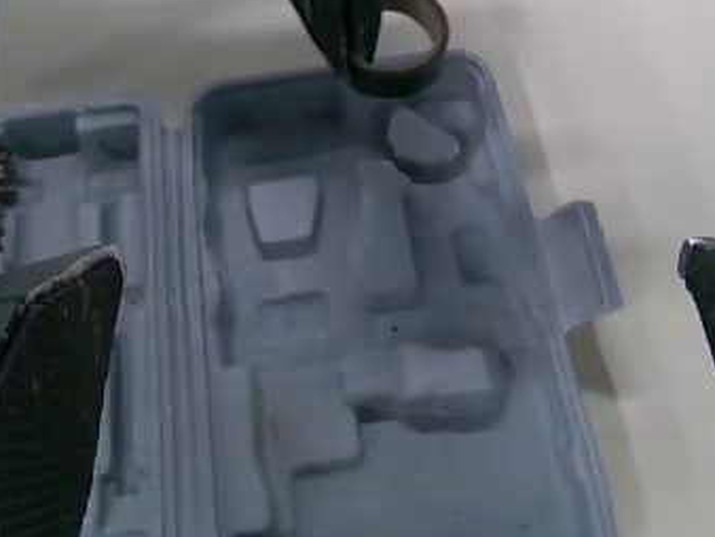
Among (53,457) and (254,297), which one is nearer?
(53,457)

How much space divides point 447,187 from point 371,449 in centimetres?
10.0

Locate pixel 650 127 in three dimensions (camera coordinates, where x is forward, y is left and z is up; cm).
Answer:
(33.0, -11.7, 5.7)

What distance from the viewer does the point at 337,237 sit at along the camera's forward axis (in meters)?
0.304

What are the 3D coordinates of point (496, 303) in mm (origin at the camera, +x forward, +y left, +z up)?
(288, -48, -12)

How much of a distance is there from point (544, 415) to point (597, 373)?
0.028 meters

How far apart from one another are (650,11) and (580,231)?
139 millimetres

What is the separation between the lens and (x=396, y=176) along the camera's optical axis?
0.305 metres

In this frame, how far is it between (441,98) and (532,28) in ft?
0.202

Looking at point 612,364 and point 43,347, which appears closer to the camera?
point 43,347

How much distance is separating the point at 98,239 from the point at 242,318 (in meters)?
0.064

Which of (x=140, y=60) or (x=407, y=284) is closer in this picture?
(x=407, y=284)

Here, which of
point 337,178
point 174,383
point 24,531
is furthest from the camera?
point 337,178

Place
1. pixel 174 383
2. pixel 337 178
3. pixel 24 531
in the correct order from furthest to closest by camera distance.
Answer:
pixel 337 178 > pixel 174 383 > pixel 24 531

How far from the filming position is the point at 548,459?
26.8cm

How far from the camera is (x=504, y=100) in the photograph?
337 millimetres

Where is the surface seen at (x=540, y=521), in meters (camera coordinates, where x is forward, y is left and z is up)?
(0.261, -0.056, -0.077)

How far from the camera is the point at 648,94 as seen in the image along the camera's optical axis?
33.7 centimetres

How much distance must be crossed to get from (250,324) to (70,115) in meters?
0.111

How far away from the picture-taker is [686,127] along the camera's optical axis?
330 millimetres

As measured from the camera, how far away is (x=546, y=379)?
10.81 inches

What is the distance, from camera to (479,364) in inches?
10.76

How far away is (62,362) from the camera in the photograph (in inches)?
3.21
